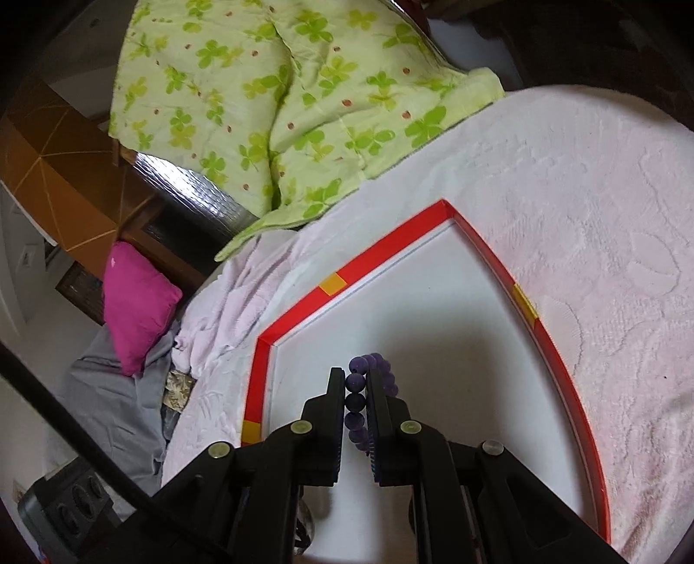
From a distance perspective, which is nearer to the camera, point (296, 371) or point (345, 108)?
point (296, 371)

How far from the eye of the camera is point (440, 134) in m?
0.362

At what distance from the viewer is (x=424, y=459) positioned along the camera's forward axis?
0.063 m

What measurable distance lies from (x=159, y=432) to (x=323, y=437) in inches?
29.68

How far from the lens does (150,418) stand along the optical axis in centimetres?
54.1

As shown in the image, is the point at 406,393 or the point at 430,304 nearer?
the point at 406,393

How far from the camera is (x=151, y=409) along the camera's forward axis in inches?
21.33

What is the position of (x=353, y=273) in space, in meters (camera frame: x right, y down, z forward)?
(0.001, -0.032, 0.259)

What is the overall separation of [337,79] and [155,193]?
2.551 ft

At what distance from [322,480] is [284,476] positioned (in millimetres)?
18

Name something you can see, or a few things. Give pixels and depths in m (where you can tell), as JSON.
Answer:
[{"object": "magenta pillow", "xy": [137, 304], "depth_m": 0.620}, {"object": "bed", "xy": [586, 182]}]

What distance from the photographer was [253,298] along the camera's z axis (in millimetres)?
474

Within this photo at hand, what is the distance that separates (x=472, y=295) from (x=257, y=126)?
0.684 m

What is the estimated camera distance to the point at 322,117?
515mm

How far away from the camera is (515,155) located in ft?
0.717

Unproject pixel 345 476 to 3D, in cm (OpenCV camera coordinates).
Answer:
(-0.5, 12.1, 16.2)

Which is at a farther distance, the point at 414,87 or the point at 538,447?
the point at 414,87

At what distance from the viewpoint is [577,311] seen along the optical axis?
4.66 inches
